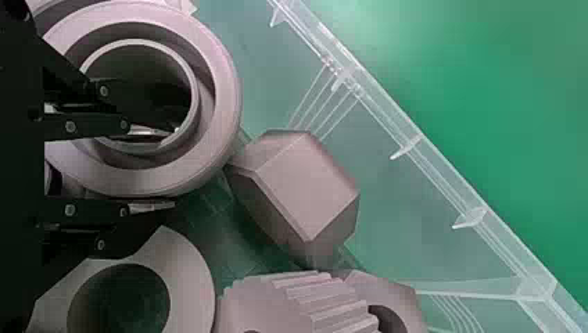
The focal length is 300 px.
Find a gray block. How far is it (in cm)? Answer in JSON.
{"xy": [297, 192], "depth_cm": 17.2}
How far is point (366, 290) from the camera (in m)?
0.205
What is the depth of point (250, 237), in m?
0.247
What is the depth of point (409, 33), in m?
0.388
